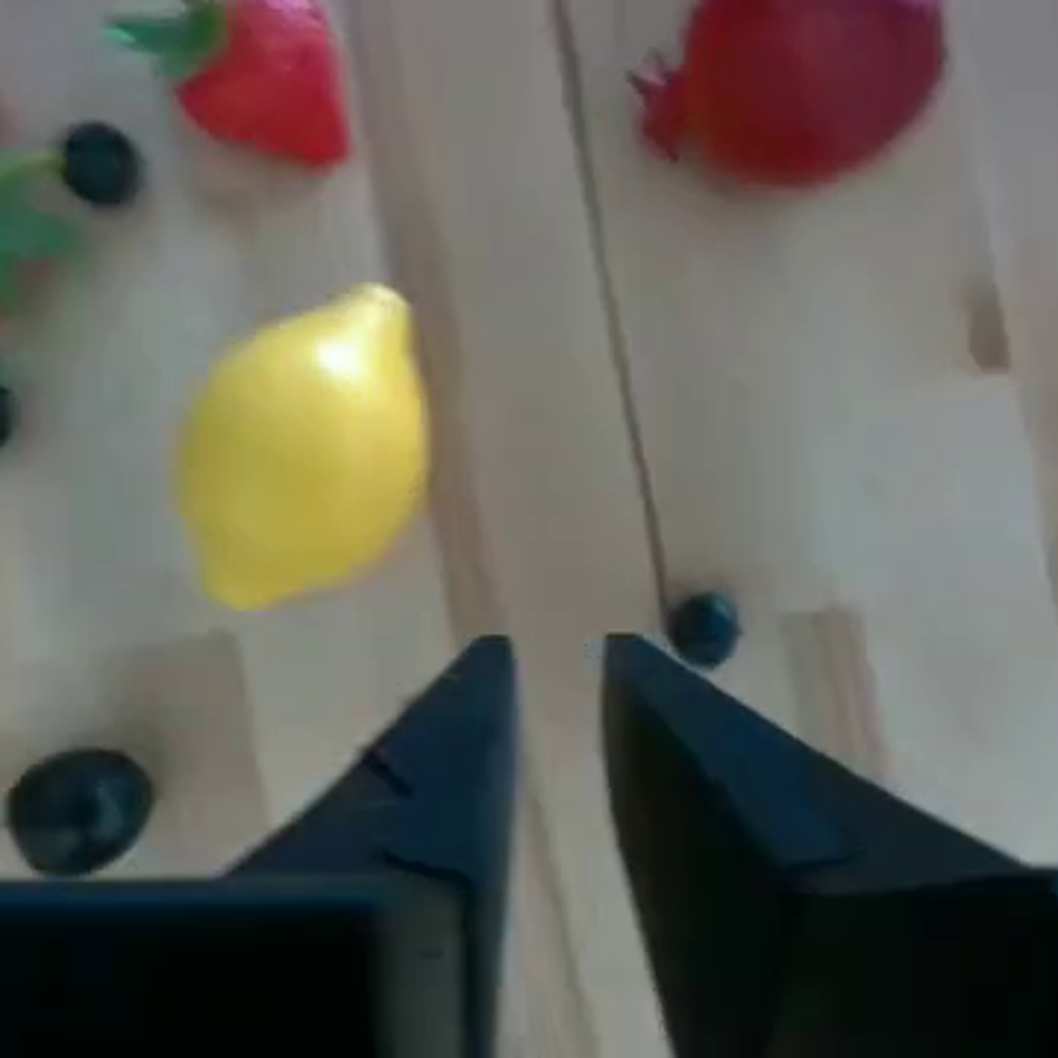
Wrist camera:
From the camera's view, relative to the yellow lemon, the red round fruit near [786, 72] is on the right.
Sliding the red round fruit near [786, 72] over to the yellow lemon would move it in the image in this vertical direction: down.
